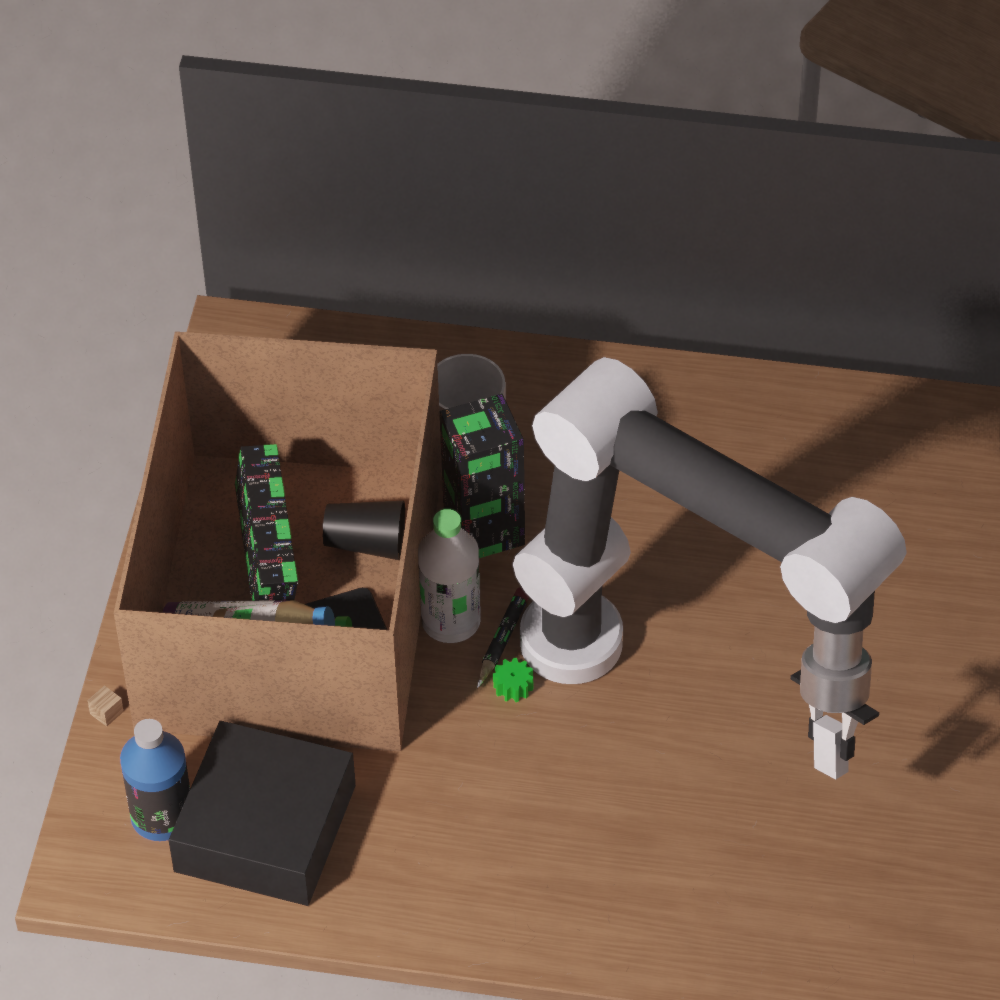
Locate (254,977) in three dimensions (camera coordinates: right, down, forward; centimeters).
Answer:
(-32.9, 64.0, 455.9)

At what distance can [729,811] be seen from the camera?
3.715m

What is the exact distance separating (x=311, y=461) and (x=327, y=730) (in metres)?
0.403

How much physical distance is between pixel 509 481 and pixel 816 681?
0.498m

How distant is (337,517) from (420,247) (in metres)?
0.436

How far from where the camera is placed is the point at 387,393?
3.906m

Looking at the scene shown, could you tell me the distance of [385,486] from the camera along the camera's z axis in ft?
13.123

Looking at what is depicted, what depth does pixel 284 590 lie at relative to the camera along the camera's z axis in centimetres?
381.2

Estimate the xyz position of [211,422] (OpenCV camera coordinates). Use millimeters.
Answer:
(-338, -91, 3981)

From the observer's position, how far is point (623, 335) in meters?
4.233

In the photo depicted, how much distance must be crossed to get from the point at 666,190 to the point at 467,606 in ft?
1.885

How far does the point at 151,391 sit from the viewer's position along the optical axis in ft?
17.065

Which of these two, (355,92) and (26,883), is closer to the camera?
(26,883)

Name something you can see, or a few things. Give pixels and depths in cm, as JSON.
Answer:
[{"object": "block", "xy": [828, 747], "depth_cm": 359.4}, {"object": "box", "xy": [484, 472], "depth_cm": 381.6}]

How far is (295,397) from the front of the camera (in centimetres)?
392.9

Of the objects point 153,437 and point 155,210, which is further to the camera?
point 155,210

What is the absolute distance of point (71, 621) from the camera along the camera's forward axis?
16.180 ft
